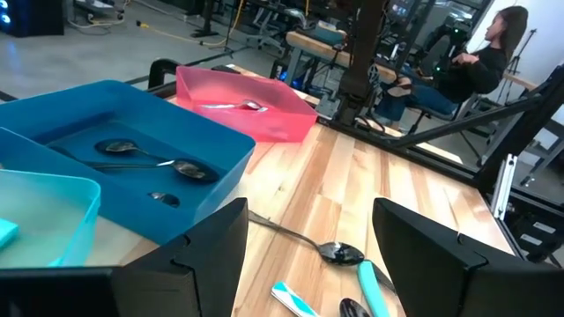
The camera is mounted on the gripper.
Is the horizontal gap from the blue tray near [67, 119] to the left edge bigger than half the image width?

No.

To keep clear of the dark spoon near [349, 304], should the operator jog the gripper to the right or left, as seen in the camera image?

Left.

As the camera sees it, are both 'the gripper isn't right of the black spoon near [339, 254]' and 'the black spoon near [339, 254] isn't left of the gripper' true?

Yes.

